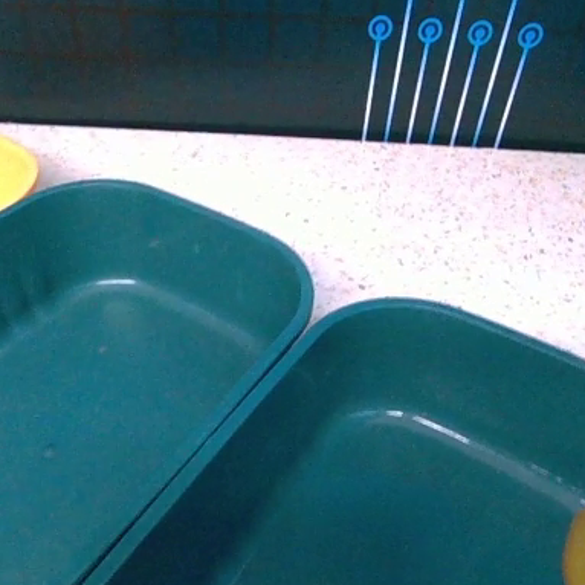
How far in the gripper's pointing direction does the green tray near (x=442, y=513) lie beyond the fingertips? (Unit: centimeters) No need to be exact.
12

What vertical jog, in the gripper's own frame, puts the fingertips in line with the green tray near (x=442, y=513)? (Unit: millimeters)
down: 112

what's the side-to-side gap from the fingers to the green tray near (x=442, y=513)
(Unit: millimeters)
right: 75

